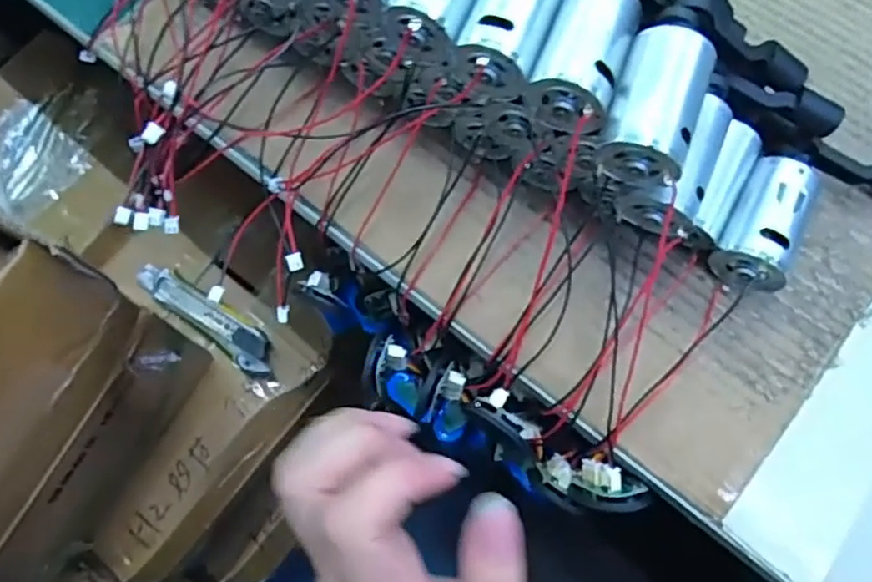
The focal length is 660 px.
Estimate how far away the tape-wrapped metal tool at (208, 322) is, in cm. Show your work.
Edges: (140, 268), (271, 371)
Actual size across the line of sight: about 14.8 cm
Size in the image = sqrt((271 - 140)^2 + (371 - 268)^2) = 167 px
Distance = focal length * actual size / size in the image = 660 * 14.8 / 167 = 58.5 cm
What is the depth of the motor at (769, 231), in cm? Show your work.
Edges: (788, 156), (740, 286)
Actual size across the line of sight: about 6.8 cm
Size in the image = sqrt((788 - 740)^2 + (286 - 156)^2) = 139 px
Distance = focal length * actual size / size in the image = 660 * 6.8 / 139 = 32.3 cm
